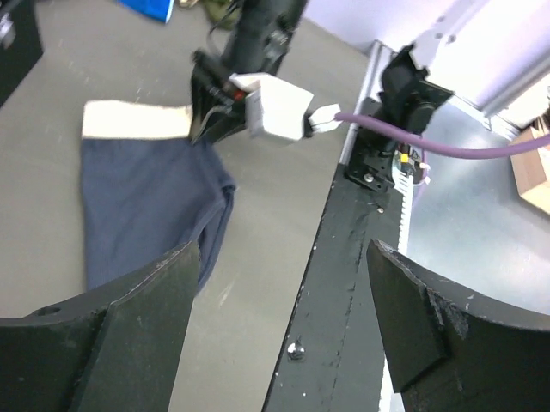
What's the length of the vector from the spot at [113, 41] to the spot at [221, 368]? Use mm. 420
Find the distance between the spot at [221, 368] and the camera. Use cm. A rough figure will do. 30
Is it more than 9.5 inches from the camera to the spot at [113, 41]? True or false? true
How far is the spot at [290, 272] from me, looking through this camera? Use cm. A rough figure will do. 38
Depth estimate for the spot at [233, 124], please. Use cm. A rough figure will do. 37
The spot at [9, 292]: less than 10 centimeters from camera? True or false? false
